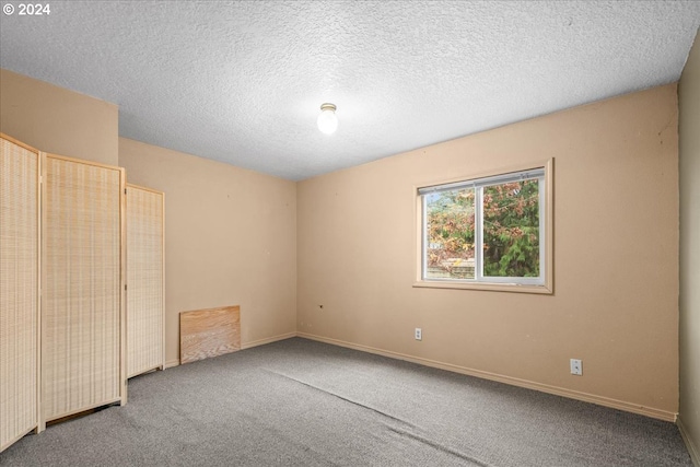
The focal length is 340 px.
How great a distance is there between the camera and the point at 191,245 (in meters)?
3.91

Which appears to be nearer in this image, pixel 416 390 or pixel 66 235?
pixel 66 235

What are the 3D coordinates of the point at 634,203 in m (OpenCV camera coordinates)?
(2.09, -0.22, 2.47)

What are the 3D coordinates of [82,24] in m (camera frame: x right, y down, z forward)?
(-1.39, -1.08, 1.75)

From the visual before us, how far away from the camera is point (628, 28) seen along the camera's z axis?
1.78 metres

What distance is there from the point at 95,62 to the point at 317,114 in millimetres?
1507

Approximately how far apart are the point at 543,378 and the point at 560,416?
0.46 metres

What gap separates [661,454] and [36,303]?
3908 mm

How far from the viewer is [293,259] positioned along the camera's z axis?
16.8ft

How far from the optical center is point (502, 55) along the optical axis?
2020 millimetres

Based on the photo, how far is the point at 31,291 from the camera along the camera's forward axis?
83.5 inches

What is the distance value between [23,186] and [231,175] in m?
2.38

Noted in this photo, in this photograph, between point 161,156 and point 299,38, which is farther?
point 161,156

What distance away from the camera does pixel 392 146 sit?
368 cm

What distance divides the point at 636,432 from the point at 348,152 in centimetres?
337

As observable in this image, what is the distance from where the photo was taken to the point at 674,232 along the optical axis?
2.33 metres

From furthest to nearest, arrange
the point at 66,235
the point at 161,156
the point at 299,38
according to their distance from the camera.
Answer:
the point at 161,156 → the point at 66,235 → the point at 299,38

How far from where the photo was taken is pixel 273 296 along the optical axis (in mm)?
4785

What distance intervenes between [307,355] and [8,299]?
8.97 feet

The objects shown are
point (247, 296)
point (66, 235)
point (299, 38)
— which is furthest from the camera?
point (247, 296)

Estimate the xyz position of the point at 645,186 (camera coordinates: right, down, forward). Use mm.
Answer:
(2136, -340, 2432)

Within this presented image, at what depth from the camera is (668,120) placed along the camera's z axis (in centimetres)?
236
